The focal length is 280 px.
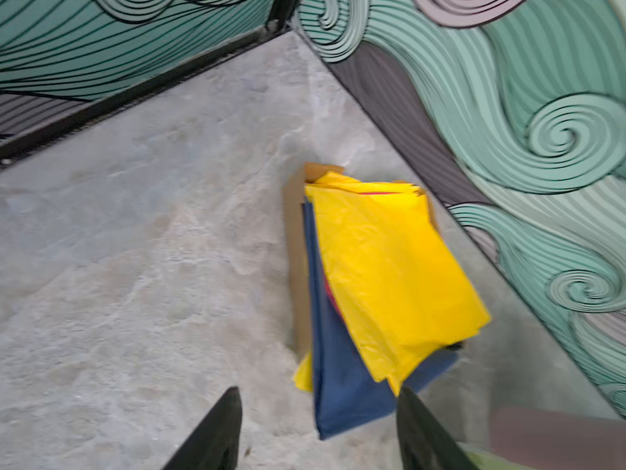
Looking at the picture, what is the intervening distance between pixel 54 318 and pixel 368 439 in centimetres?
31.1

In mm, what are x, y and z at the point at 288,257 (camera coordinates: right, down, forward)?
(-29, 25, 324)

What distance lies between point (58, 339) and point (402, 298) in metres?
0.326

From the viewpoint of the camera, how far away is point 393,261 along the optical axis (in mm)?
351

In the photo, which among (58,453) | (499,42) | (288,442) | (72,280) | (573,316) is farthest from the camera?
(573,316)

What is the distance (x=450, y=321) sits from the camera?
1.119ft

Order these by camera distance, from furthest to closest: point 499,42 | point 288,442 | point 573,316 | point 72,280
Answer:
point 573,316
point 499,42
point 288,442
point 72,280

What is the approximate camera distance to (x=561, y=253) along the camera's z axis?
0.502 metres

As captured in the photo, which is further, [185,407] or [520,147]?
[520,147]

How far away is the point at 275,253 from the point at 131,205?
146mm

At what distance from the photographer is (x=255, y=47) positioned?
0.411 meters

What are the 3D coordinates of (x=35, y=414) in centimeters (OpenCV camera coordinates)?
(-19.2, 11.6, 19.6)

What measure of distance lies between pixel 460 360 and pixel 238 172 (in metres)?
0.401

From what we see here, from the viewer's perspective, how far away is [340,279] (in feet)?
0.972

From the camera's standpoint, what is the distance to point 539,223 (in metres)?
0.490

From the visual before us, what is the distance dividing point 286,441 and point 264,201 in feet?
0.765

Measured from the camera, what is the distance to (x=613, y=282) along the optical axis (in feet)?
1.591

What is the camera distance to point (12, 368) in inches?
7.78

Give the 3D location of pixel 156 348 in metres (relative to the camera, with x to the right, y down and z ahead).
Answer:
(-0.134, 0.091, 0.240)

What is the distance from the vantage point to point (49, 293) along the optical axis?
0.219m

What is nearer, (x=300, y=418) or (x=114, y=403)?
(x=114, y=403)

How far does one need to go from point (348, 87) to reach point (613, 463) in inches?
23.21

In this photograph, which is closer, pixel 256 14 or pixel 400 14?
pixel 400 14
